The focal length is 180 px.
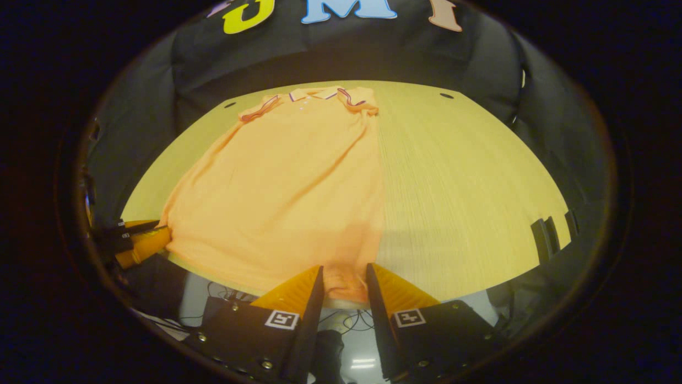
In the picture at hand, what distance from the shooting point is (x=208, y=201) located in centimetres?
20.3

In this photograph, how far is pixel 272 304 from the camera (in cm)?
7.6

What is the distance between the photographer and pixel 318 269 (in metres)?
0.13

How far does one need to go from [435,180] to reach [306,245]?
0.18 m

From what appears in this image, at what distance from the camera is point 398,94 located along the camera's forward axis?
0.44 meters

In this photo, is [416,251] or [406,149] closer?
[416,251]

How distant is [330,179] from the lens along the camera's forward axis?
8.65 inches

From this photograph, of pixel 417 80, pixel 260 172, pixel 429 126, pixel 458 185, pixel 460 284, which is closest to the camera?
pixel 460 284

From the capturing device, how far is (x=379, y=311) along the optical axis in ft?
0.25

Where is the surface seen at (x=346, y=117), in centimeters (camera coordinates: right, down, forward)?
(1.1, -17.2, 32.9)

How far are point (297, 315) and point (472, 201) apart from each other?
230mm

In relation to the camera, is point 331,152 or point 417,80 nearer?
point 331,152

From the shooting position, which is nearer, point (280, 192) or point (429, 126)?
point (280, 192)

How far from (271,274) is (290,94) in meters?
0.55

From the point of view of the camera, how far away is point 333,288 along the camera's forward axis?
0.430ft

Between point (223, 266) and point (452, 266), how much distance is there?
239mm

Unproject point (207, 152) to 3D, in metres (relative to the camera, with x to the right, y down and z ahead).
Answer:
(-0.275, -0.094, 0.276)

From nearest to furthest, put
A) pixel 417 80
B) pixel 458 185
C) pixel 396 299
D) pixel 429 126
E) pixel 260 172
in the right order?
pixel 396 299
pixel 458 185
pixel 260 172
pixel 429 126
pixel 417 80

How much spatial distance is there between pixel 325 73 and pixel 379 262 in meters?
0.74

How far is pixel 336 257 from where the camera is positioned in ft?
0.51

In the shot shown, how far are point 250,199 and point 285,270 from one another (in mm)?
111

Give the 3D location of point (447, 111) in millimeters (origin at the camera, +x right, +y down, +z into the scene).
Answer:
(280, -243, 360)

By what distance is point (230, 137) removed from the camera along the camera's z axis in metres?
0.31
